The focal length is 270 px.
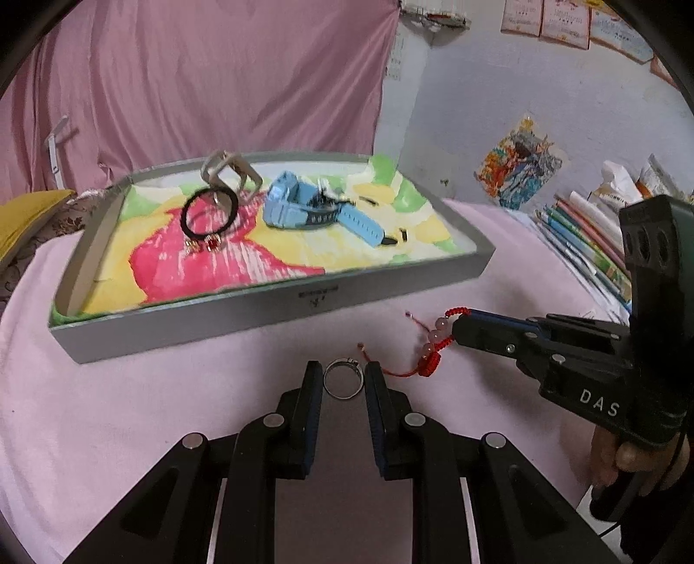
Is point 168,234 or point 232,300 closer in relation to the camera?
point 232,300

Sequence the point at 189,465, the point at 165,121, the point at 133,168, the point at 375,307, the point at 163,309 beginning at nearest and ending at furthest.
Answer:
the point at 189,465
the point at 163,309
the point at 375,307
the point at 165,121
the point at 133,168

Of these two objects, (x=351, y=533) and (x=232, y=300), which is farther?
(x=232, y=300)

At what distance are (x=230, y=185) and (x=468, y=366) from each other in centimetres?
30.8

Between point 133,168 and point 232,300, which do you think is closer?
point 232,300

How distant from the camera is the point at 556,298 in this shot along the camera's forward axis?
25.6 cm

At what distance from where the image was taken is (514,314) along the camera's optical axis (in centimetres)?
21.5

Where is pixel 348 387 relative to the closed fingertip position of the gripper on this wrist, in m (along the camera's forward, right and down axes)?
(0.001, 0.003, 0.008)

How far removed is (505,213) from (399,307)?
1.258ft

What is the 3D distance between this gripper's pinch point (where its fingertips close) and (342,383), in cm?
0.6

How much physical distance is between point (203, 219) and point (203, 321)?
0.463 ft

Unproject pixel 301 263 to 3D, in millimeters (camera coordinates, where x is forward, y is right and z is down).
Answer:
(196, -31, -29)

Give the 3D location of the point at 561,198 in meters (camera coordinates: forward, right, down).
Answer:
(0.388, 0.455, -0.218)

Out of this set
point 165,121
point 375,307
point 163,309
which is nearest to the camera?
point 163,309

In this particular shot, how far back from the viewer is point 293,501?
92 millimetres

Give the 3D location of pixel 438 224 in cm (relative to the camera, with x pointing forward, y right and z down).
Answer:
(27.8, 10.6, -8.7)

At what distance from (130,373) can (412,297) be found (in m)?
0.199

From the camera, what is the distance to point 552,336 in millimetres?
128

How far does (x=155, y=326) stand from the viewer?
0.112 metres

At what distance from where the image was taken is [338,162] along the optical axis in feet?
1.128

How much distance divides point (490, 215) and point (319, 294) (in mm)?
370

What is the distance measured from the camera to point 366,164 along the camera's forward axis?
0.357 meters

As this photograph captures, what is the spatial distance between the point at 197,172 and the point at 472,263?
12.69 inches

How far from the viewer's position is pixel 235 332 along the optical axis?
14.8 centimetres

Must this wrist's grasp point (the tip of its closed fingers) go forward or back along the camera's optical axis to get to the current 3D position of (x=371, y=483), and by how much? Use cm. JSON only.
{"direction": "back", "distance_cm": 2.6}

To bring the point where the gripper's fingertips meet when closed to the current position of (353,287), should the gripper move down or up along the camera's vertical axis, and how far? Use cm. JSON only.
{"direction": "up", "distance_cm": 4.4}

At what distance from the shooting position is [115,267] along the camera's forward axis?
0.154 metres
